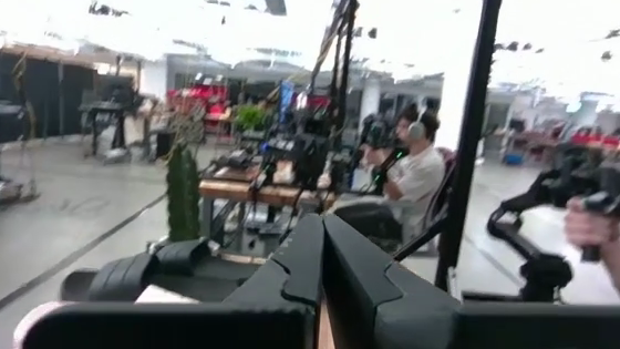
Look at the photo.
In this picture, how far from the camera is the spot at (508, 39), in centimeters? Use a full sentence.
The range from the camera to the spot at (508, 39) is 515.1 cm.
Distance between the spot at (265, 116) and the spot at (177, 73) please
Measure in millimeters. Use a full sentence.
The distance separating the spot at (265, 116) and the spot at (177, 73) is roughly 3573 mm.
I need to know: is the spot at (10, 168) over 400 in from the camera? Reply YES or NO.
NO
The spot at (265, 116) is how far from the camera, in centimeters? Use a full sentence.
The depth of the spot at (265, 116) is 285.9 cm.
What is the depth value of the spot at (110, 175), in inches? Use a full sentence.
The z-distance from the camera to the spot at (110, 175) is 202.2 in.
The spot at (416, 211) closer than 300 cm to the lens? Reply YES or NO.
YES
